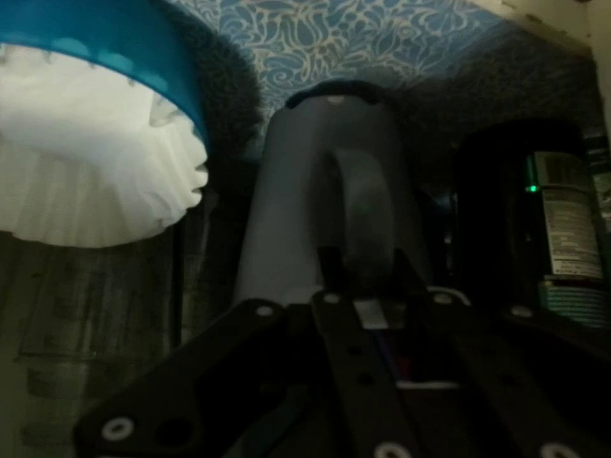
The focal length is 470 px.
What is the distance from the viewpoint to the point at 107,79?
0.204 metres

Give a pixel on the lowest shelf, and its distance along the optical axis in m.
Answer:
(308, 32), 0.199 m

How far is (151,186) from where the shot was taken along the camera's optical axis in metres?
0.224

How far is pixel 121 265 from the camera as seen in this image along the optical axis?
29.9 centimetres

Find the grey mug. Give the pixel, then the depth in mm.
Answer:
(293, 198), 197 mm

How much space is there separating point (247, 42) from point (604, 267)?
0.205 meters

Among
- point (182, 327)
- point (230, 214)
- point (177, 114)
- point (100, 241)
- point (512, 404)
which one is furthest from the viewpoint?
point (230, 214)

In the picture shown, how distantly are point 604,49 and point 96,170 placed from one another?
0.239m

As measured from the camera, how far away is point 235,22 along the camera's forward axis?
7.59 inches

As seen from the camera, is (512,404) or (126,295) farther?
(126,295)

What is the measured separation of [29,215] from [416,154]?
0.730 feet

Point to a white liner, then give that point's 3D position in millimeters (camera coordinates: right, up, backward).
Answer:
(66, 161), at (-125, 35, -236)

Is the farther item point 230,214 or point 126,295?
point 230,214

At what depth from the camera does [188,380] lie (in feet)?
0.303

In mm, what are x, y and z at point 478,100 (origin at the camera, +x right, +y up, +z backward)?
(87, 65, -245)

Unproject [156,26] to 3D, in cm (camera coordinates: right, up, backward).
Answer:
(-5.7, 7.8, -17.6)

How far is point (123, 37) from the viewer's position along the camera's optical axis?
15.8 cm

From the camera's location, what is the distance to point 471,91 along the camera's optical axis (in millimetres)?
238

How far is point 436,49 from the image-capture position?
0.686 feet
